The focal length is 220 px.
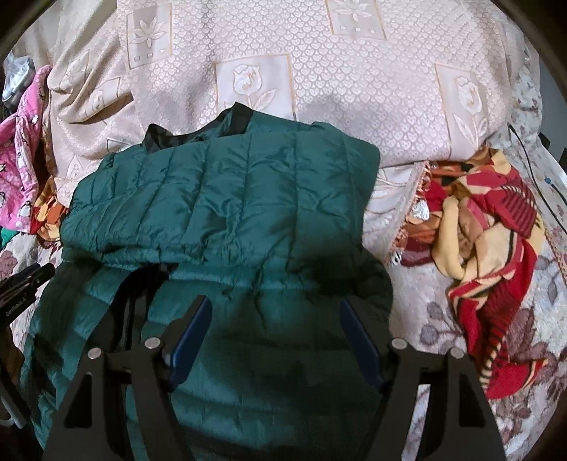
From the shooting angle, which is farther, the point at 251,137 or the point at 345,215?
the point at 251,137

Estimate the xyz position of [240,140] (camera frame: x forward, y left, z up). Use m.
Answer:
(0.232, 0.039, 0.118)

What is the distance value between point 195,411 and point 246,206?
17.0 cm

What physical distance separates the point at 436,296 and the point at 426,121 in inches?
8.44

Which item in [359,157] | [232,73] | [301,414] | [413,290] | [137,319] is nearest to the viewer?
[301,414]

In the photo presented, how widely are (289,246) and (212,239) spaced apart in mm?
64

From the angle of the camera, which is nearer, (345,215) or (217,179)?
(345,215)

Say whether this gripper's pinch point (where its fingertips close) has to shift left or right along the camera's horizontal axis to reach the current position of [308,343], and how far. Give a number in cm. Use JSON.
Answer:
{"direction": "right", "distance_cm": 2.2}

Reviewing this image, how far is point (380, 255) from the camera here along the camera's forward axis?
0.638 feet

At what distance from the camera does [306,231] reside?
0.170m

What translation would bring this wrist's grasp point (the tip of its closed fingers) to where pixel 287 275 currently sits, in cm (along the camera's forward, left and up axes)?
(4.5, -0.9, 0.9)

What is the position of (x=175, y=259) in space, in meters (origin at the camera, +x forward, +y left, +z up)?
(0.190, 0.093, -0.017)

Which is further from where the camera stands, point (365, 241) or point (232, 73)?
point (232, 73)

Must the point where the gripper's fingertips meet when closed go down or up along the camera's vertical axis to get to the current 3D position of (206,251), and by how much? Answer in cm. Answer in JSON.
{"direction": "up", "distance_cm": 2.9}

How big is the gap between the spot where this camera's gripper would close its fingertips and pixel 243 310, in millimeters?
41

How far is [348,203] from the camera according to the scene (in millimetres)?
179

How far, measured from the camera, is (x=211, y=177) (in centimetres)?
21.3

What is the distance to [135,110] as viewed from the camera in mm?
292

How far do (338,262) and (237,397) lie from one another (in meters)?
0.122

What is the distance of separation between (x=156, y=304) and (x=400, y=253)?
0.829ft

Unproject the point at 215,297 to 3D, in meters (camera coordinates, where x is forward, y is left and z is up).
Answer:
(0.169, 0.048, -0.045)

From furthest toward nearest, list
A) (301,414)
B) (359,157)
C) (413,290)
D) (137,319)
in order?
(359,157), (413,290), (137,319), (301,414)

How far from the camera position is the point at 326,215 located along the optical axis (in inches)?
6.87

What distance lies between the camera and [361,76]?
0.212m

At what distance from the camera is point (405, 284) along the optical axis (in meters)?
0.190

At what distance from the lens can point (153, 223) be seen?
0.585ft

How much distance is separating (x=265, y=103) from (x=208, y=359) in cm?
31.6
